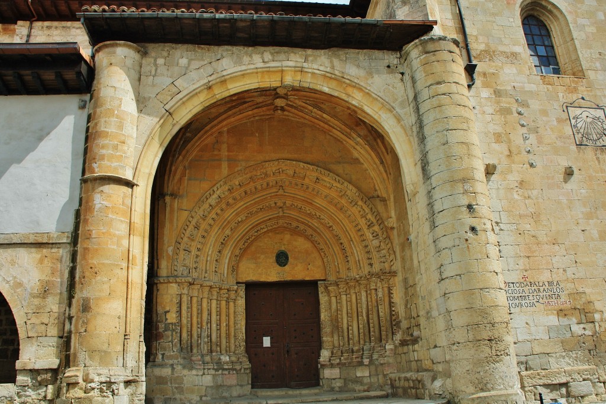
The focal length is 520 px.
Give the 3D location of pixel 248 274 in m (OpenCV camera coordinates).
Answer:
(-1.10, 1.48, 10.60)

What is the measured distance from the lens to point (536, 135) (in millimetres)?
8523

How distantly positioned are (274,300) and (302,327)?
0.78m

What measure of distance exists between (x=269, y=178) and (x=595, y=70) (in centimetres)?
629

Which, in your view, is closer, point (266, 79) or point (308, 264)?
point (266, 79)

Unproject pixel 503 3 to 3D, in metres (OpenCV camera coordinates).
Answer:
(3.63, -3.58, 9.41)

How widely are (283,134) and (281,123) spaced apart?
0.27m

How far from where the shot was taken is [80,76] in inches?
302

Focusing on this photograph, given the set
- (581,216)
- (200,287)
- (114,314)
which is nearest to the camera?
(114,314)

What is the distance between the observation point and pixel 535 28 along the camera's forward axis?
9773 millimetres

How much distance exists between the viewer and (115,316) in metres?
6.66

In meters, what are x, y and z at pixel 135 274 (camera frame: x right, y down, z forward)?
(-2.26, 0.99, 7.06)

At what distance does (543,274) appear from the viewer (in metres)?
7.73

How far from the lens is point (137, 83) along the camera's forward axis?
7910 millimetres

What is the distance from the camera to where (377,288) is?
9.91 metres

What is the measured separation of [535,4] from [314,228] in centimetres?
601

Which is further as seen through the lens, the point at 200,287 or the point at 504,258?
the point at 200,287

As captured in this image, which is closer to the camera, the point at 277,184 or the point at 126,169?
the point at 126,169

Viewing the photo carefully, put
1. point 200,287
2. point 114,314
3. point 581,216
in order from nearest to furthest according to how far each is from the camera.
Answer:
point 114,314 → point 581,216 → point 200,287

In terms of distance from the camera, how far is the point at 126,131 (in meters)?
7.55

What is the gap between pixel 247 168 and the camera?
34.2 feet

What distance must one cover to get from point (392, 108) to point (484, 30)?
7.87 feet

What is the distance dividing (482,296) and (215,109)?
5.80 metres
